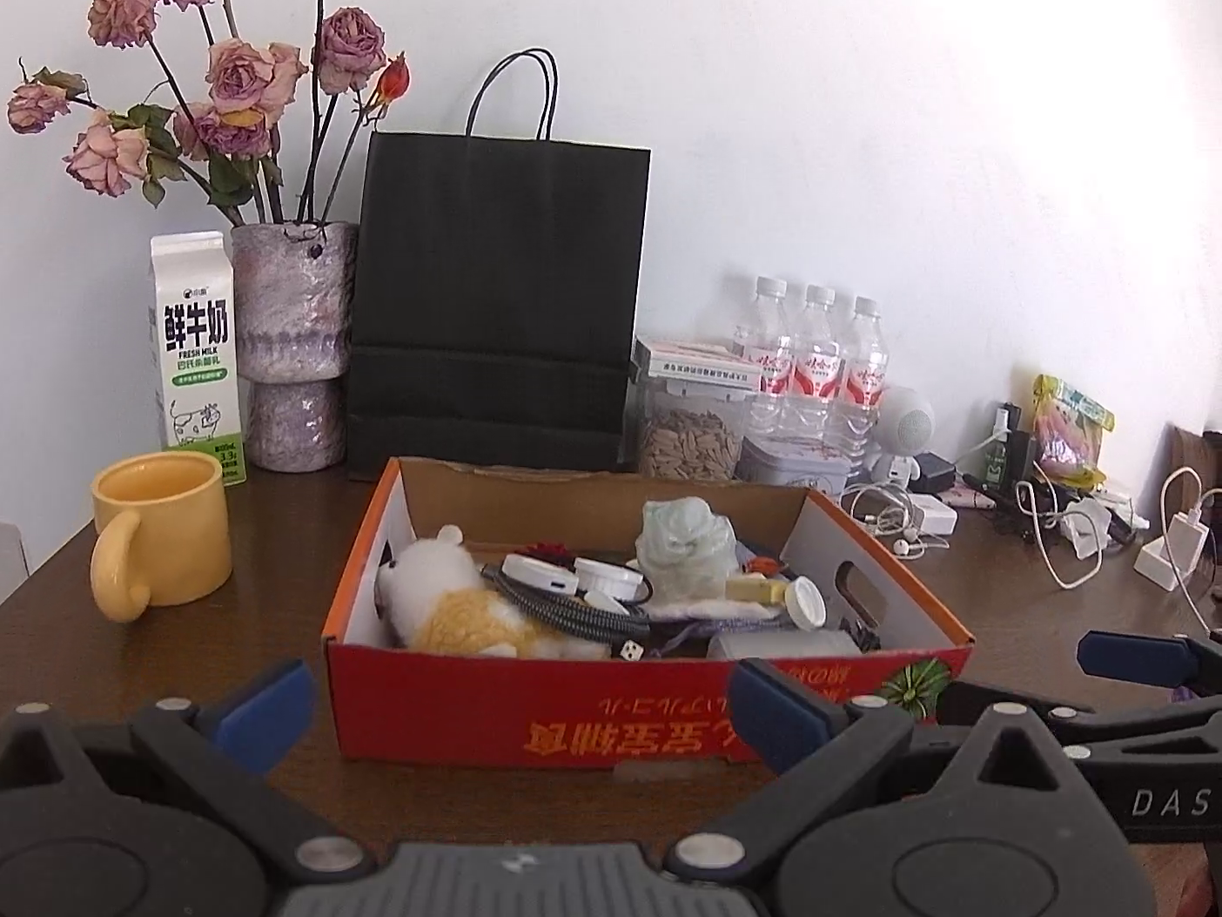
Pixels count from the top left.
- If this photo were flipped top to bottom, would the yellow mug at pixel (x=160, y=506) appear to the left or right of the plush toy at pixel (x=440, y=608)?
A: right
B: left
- B
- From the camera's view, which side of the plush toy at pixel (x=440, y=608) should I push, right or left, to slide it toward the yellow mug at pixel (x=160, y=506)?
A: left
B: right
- B
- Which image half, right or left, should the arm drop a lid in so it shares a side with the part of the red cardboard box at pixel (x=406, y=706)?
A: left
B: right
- A
